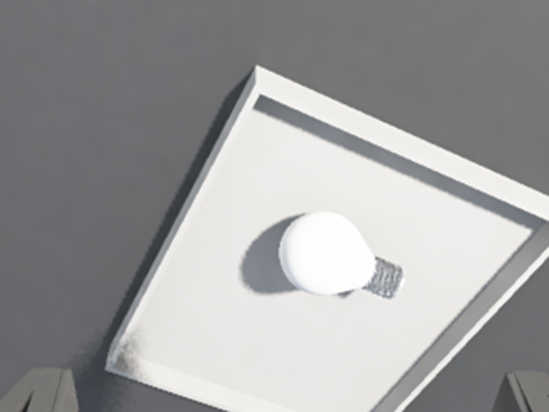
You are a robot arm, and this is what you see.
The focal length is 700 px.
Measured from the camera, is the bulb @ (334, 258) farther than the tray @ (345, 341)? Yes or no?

no

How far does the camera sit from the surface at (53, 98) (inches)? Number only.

8.3

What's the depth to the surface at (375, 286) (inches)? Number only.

9.0

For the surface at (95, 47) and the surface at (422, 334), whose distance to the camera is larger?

surface at (422, 334)

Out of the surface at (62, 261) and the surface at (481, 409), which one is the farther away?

surface at (481, 409)

